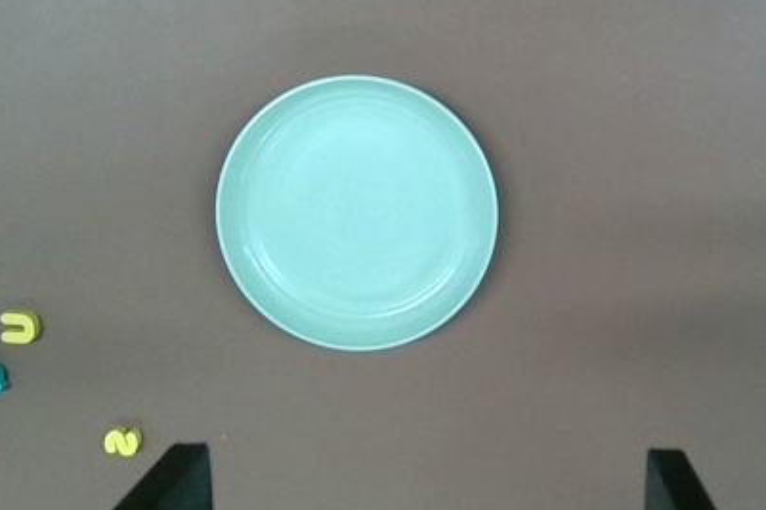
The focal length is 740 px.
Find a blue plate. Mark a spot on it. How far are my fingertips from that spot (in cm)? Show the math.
Where the fingertips would meet: pixel (435, 465), depth ≈ 16.4 cm
Blue plate: pixel (358, 191), depth ≈ 54.1 cm
Forward = object depth - fingertip depth = 54.1 - 16.4 = 37.7 cm
Right of the fingertips ≈ -8.1 cm
Down from the fingertips ≈ -6.3 cm
Distance = √(forward² + right² + down²) = √(37.7² + (-8.1)² + (-6.3)²) = 39.1 cm
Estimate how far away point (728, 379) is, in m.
0.58
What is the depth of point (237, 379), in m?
0.57
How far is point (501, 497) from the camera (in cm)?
58.9
